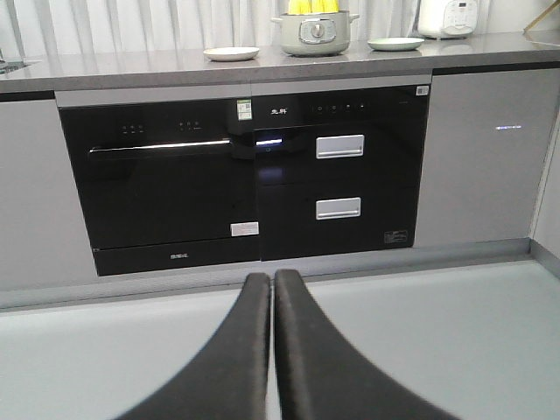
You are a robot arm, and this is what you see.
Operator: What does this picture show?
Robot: A kitchen counter with grey cabinets and black built-in panels below, a metal pot holding something yellow and some pale dishes on top, and a dark gripper reaching in over a pale floor.
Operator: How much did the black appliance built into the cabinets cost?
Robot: Can't tell from the photo.
Operator: Please tell me the depth of the pot @ (316,35) as seen from the camera. Round it.
Robot: Approximately 1.4 m.
Operator: In three-dimensional space, how far apart are the pot @ (316,35) and the point at (451,254)? Round it.
Robot: Around 1.0 m.
Operator: Which of the point at (536,249) or the point at (243,118) is the shorter distance from the camera?
Robot: The point at (243,118) is nearer the lens.
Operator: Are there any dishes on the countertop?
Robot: Yes, there are.
